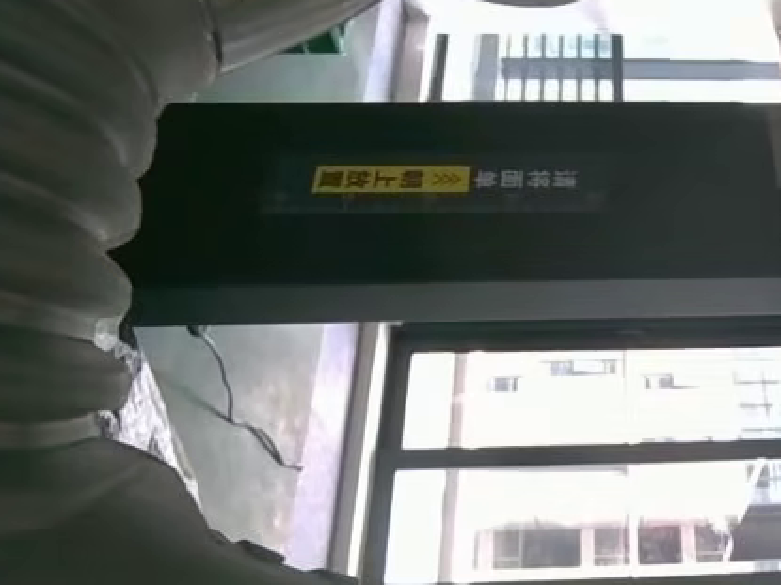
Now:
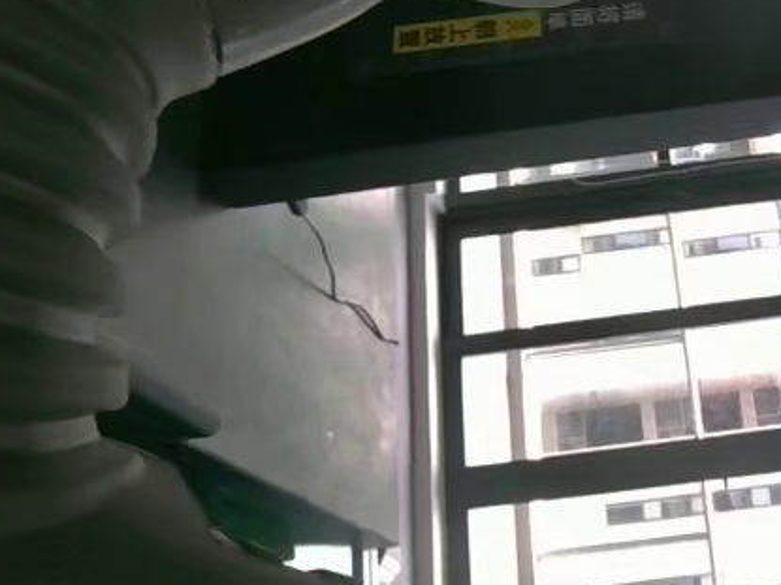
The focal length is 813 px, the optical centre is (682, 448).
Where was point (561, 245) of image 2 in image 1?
[517, 366]
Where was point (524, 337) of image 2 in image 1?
[464, 457]
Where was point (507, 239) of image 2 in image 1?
[460, 357]
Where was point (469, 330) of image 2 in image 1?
[408, 444]
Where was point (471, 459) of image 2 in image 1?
[391, 579]
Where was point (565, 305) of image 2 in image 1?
[514, 427]
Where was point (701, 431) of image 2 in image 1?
[636, 566]
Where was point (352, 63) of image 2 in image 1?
[273, 193]
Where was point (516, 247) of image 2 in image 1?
[469, 365]
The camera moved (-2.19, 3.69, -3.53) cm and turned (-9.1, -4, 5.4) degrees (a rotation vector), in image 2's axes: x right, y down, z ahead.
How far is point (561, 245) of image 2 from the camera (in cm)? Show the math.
Same point in image 1: (517, 366)
Lens distortion: small
Without the rotation = (517, 366) rotated by (9.1, 4, -5.4) degrees = (558, 248)
Disparity in x = 558 - 561 = -3 px, too small to triangulate
Depth ~ 371.2 cm
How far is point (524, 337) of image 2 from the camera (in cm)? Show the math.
Same point in image 1: (464, 457)
Lens distortion: small
Without the rotation = (464, 457) rotated by (9.1, 4, -5.4) degrees = (518, 346)
Disparity in y = 346 - 337 = 9 px, too small to triangulate
Depth ~ 359.0 cm
